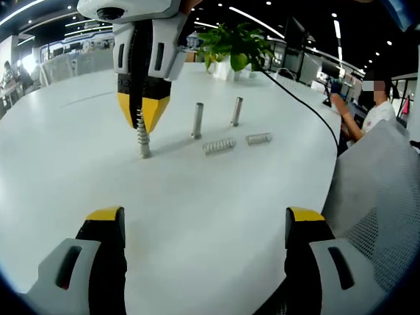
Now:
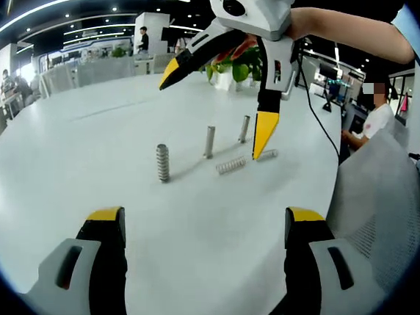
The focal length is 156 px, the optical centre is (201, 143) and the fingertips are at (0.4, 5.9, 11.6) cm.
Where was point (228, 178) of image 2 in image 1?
[216, 159]
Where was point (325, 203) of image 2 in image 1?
[323, 193]
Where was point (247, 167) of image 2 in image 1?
[236, 148]
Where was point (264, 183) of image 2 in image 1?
[255, 165]
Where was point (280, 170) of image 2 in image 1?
[273, 155]
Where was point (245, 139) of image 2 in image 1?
[238, 122]
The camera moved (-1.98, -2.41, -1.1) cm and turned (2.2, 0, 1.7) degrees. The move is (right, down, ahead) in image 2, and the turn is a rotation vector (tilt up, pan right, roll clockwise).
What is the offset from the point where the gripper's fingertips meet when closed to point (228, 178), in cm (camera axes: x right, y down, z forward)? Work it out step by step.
Match in image 1: (216, 159)
Lens distortion: too large to triangulate
Depth by eye ≈ 23.3 cm
Right of the camera ≈ 4.2 cm
Down from the camera ≈ 5.4 cm
From the fingertips = (right, down, depth) − fingertips = (4.2, 5.4, 23.3) − (0.4, 5.9, 11.6) = (3.8, -0.5, 11.7) cm
Between the fingers? no
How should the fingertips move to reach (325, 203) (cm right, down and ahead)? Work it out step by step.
Match in image 1: (323, 193)
Lens distortion: too large to triangulate
Depth by eye ≈ 18.3 cm
Right of the camera ≈ 20.8 cm
Down from the camera ≈ 10.1 cm
From the fingertips = (right, down, depth) − fingertips = (20.8, 10.1, 18.3) − (0.4, 5.9, 11.6) = (20.4, 4.2, 6.7) cm
Between the fingers? no
